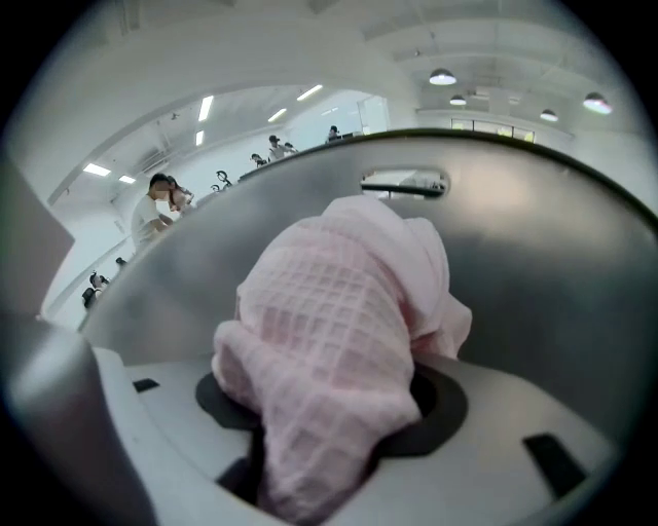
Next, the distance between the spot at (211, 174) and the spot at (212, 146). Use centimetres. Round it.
107 centimetres
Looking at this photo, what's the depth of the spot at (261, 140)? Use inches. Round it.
193 inches
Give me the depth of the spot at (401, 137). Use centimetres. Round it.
44 centimetres
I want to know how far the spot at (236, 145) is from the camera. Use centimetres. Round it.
445 centimetres
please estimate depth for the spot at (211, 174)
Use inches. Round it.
167 inches
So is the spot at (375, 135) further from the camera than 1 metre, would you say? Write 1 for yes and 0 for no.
0
